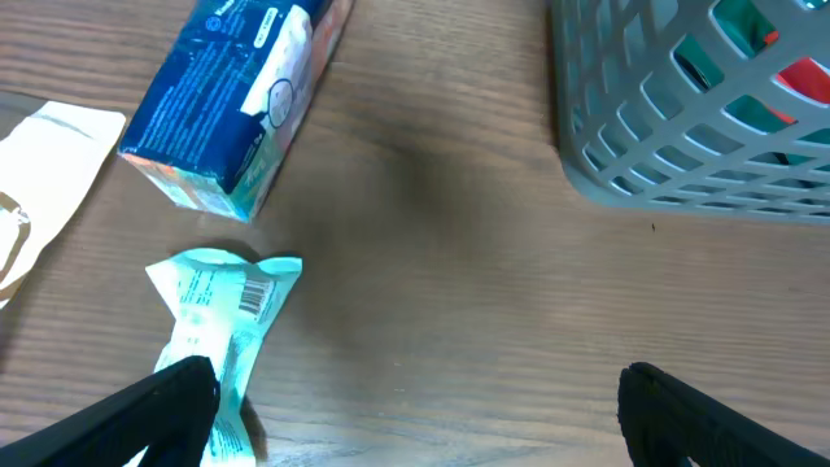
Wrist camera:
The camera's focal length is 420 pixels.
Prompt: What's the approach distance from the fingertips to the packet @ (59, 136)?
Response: 17.8 cm more.

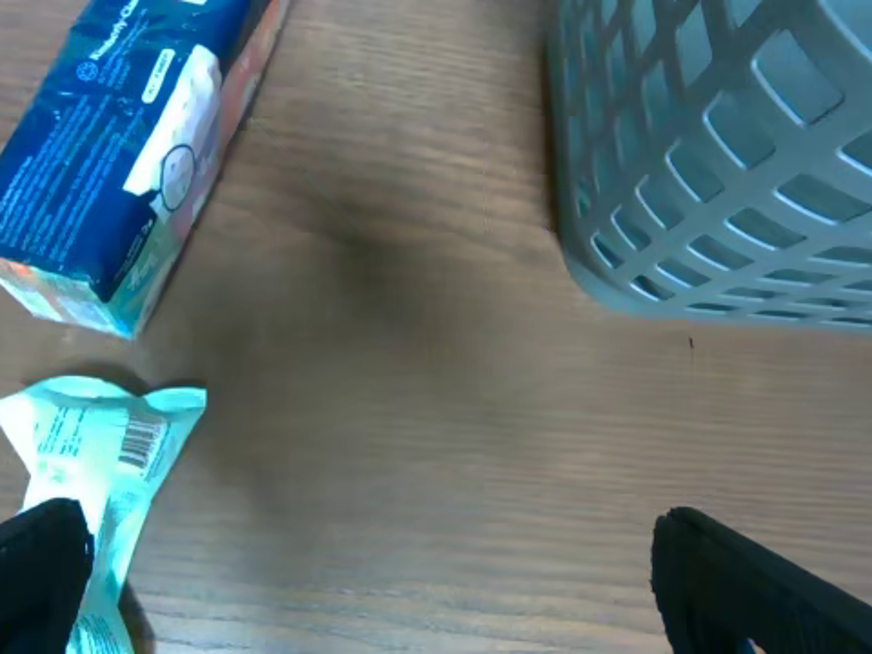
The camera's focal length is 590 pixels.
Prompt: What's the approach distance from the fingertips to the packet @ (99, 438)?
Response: 10.7 cm more.

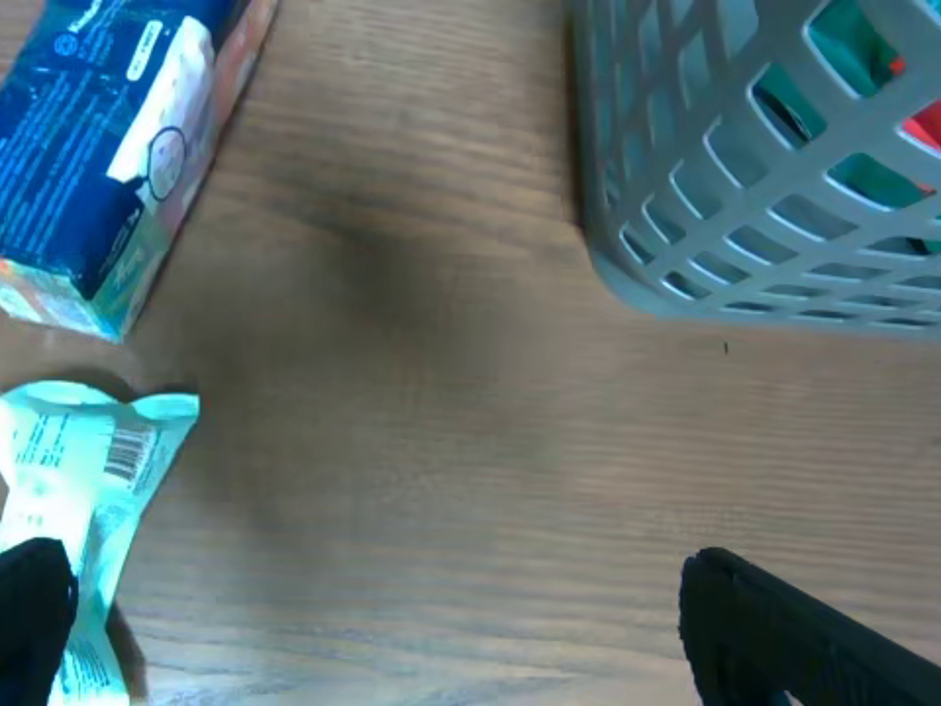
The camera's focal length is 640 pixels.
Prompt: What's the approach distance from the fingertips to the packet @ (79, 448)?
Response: 10.9 cm more.

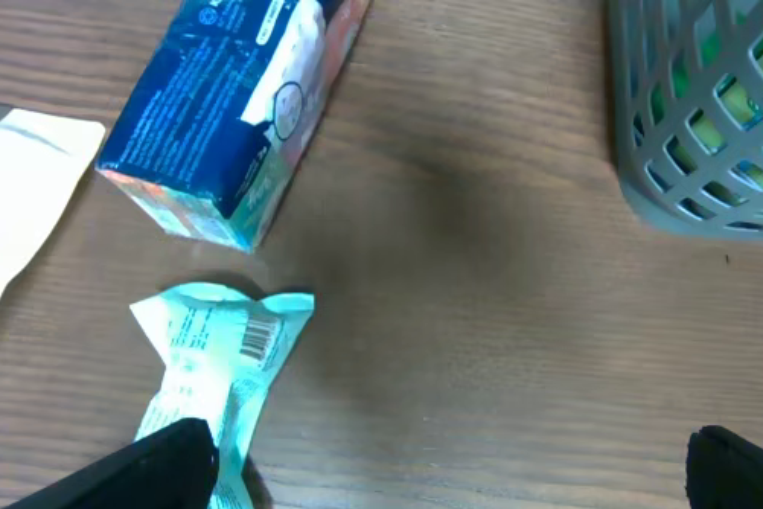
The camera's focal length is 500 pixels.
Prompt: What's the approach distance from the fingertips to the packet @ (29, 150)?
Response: 18.0 cm more.

